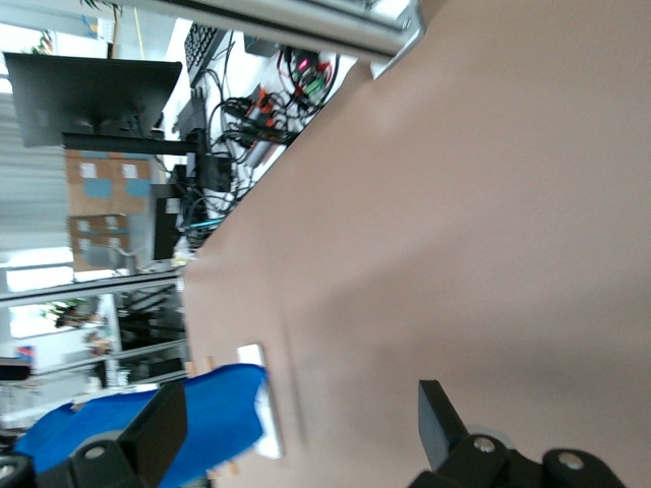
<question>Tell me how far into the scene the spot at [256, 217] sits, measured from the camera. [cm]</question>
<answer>I'd say 83.6 centimeters.</answer>
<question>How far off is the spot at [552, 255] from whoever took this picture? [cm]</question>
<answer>33.2 centimeters.</answer>
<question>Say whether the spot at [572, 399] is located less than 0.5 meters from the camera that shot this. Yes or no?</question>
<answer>yes</answer>
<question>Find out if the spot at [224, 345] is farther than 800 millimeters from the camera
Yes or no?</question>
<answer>yes</answer>
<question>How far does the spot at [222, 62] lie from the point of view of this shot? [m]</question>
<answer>The spot at [222, 62] sits about 0.947 meters away.</answer>
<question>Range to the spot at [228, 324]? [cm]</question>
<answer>It's about 103.9 centimeters away.</answer>
